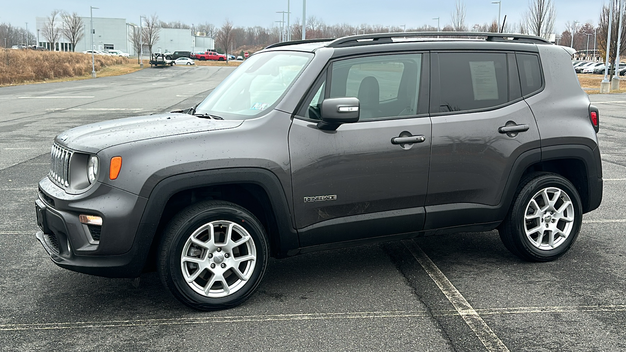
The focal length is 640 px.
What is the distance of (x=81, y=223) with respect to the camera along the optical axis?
4.12m

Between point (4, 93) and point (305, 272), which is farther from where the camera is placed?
point (4, 93)

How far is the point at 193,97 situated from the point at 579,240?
23635 mm

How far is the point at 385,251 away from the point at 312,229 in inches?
57.5

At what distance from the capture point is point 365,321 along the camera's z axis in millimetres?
4242

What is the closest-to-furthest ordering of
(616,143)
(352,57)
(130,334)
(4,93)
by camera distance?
(130,334), (352,57), (616,143), (4,93)

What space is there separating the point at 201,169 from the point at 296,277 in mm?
1404

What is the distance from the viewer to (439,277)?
5124mm

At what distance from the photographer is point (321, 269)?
17.5 ft

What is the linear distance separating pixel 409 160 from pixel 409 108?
423 mm

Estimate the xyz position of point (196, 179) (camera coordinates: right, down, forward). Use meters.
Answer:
(-0.77, 0.02, 4.23)

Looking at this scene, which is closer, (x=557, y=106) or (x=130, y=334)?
(x=130, y=334)

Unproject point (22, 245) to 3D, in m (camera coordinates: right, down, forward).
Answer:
(-2.74, 0.65, 6.00)

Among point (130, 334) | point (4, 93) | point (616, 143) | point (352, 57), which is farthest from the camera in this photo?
point (4, 93)

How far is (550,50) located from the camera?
562cm

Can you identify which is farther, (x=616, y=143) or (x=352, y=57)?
(x=616, y=143)

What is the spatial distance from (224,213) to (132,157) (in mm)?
710

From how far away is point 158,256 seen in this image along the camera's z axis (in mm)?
4262

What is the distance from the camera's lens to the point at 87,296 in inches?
186

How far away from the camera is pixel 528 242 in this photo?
5372 mm

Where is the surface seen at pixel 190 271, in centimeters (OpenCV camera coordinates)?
(-86, 67, 443)

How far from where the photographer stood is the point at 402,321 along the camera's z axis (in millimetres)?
4228

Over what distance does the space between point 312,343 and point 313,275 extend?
131cm
